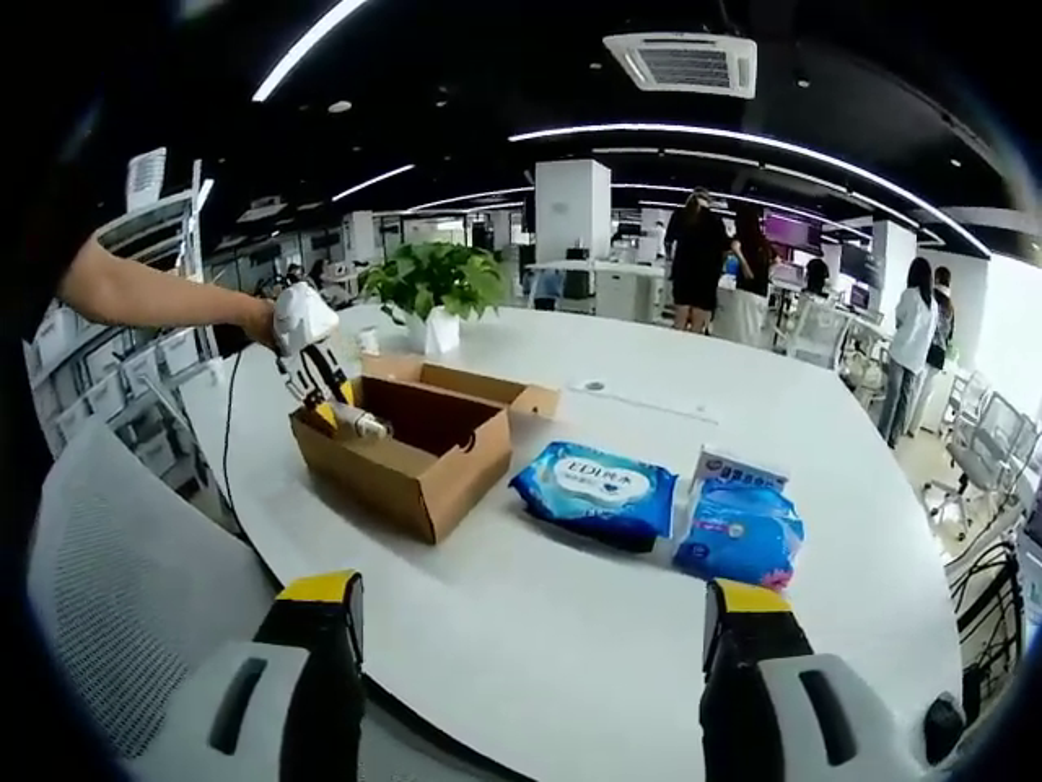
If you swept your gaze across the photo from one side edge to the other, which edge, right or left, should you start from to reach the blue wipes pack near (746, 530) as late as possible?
left
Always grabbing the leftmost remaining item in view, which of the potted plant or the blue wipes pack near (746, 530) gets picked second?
the blue wipes pack
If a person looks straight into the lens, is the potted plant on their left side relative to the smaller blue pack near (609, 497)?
no
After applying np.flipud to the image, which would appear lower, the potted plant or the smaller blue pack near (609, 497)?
the potted plant
